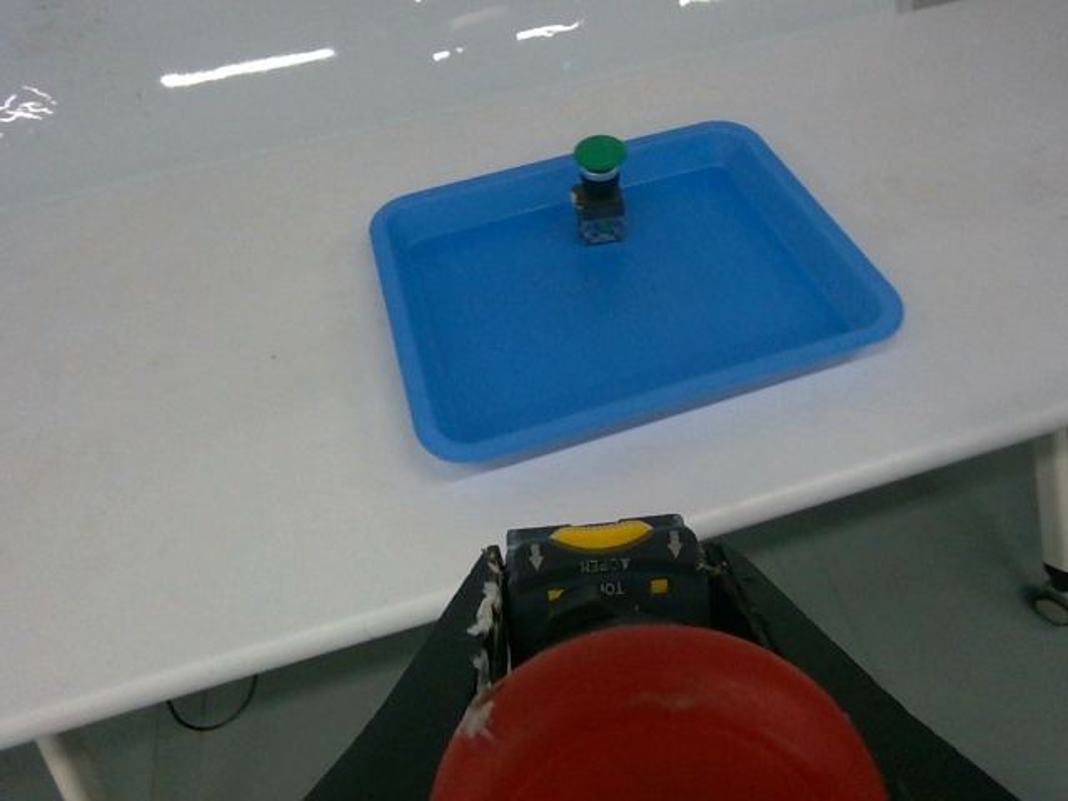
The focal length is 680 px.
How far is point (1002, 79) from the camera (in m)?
0.64
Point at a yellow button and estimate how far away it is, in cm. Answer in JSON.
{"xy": [613, 534], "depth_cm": 9.4}
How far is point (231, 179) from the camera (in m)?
0.63
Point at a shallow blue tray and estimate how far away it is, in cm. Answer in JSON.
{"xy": [543, 341], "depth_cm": 48.0}
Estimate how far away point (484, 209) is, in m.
0.55
